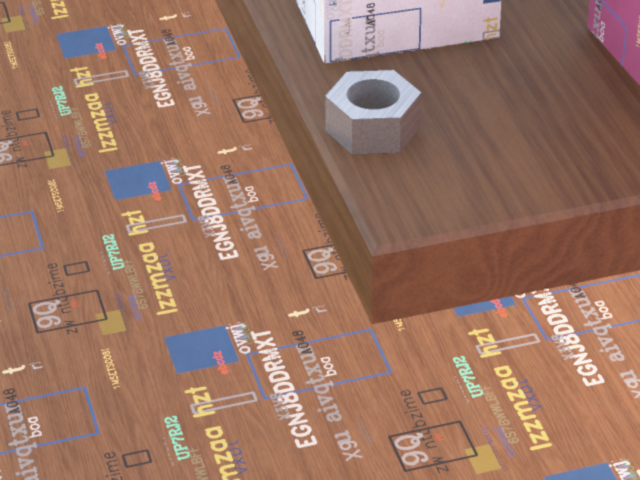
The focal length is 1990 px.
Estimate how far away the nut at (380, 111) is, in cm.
61.4
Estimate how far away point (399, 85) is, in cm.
61.7
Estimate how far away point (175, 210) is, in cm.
207.9
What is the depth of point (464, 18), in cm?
65.3
